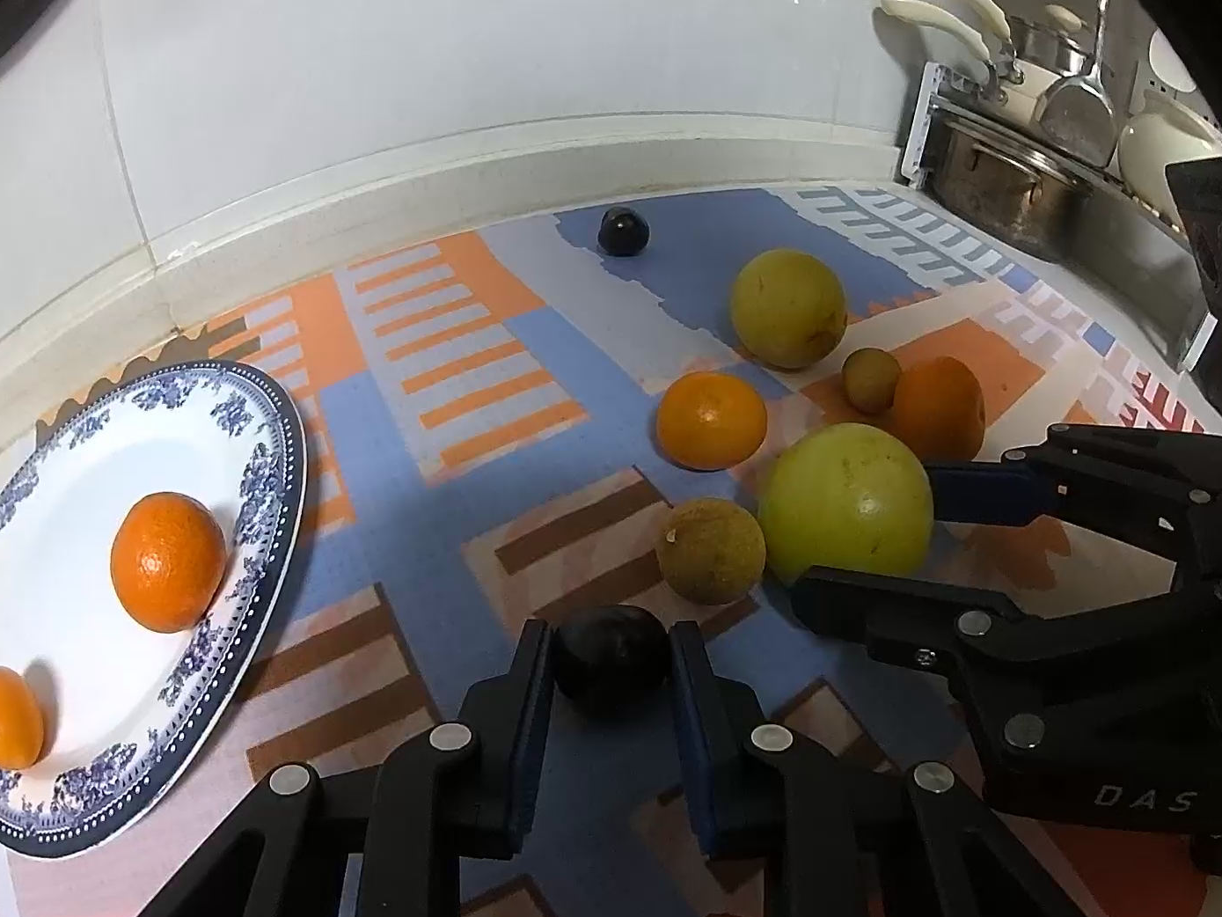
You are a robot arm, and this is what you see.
(1) Determine the physical width of the small brownish-yellow fruit. (Unit: mm) Digits only.
Solution: 28
(2) Report the depth value at the blue-rimmed plate. (Unit: mm) Digits only.
Solution: 155
(3) How far away from the viewer does the small brownish-yellow fruit sit? (Unit: mm) Digits only.
Solution: 129
(4) In this image, which is closer: the patterned mat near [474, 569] or the dark plum?
Solution: dark plum
